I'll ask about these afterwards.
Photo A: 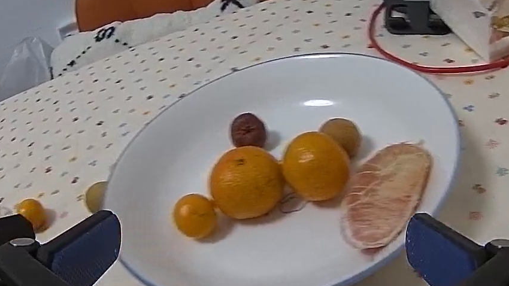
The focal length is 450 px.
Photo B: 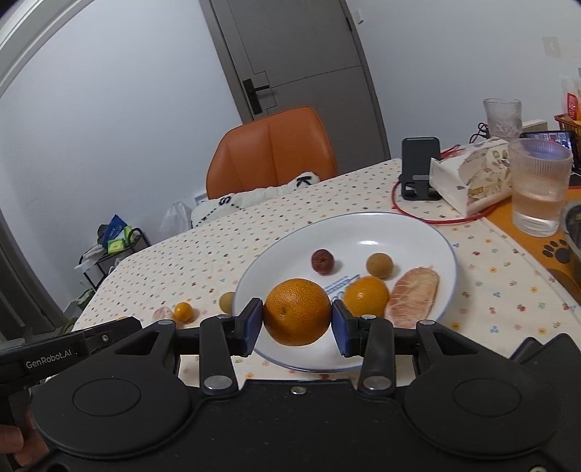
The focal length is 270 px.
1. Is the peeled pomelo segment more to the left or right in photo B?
right
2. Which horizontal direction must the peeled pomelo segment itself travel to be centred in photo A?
left
